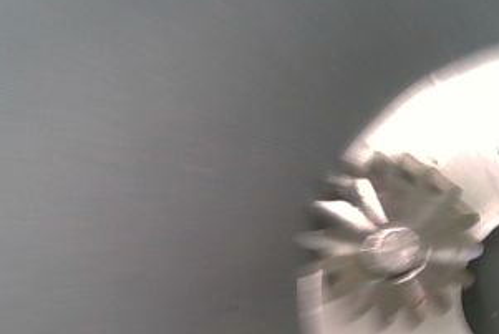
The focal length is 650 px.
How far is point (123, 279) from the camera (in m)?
0.205
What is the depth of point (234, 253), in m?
0.200
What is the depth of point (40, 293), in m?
0.208
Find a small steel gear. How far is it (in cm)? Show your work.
Position in the image: (393, 246)
Edge pixels: (322, 198), (465, 282)
Span in pixels = sqrt((465 - 322)^2 + (282 - 198)^2) = 166 px
Real span ≈ 5.0 cm
Distance = focal length * real span / span in pixels = 650 * 5.0 / 166 = 19.6 cm
